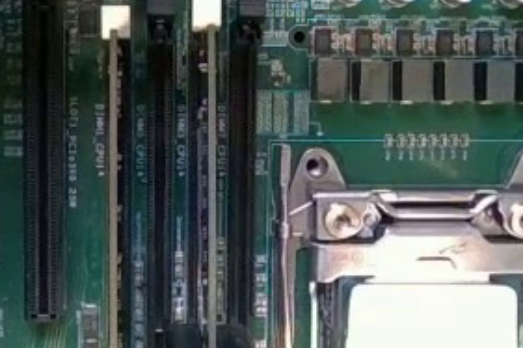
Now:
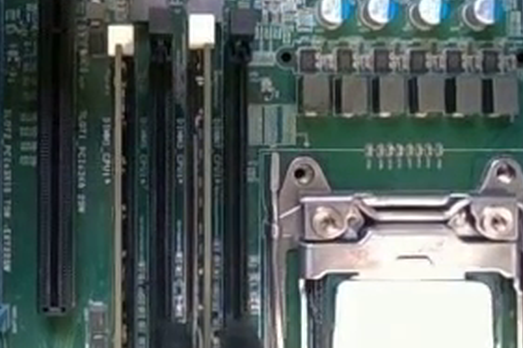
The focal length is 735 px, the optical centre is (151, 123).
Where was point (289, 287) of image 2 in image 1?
[299, 290]
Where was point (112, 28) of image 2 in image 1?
[106, 9]
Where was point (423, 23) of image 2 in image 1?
[453, 0]
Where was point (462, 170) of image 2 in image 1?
[489, 162]
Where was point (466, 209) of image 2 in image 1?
[493, 206]
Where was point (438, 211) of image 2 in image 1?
[462, 208]
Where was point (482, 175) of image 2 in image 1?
[511, 168]
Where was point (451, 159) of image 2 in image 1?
[477, 150]
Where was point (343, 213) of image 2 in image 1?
[359, 210]
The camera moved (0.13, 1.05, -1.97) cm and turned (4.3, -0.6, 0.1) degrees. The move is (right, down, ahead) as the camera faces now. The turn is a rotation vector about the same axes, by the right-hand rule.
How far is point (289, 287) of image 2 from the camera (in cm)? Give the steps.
Same point in image 1: (299, 290)
Lens distortion: small
Corrected for the turn = (299, 290) rotated by (-4.3, 0.6, -0.1) degrees = (310, 349)
Disparity in y = 349 - 287 = 62 px
Pixels from centre = 349 - 123 = 226 px
Depth = (focal length * move down - pixels from centre * move ahead) / disparity = (735 * 1.05 - 226 * (-1.97)) / 62 = (771.75 - (-445.22)) / 62 = 1216.97 / 62 = 19.6 cm
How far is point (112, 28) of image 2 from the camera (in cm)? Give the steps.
Same point in image 1: (106, 9)
Lens distortion: small
Corrected for the turn = (106, 9) rotated by (-4.3, 0.6, -0.1) degrees = (114, 65)
Disparity in y = 65 - 28 = 37 px
Pixels from centre = 65 - 123 = -58 px
Depth = (focal length * move down - pixels from centre * move ahead) / disparity = (735 * 1.05 - (-58) * (-1.97)) / 37 = (771.75 - 114.26) / 37 = 657.49 / 37 = 17.8 cm
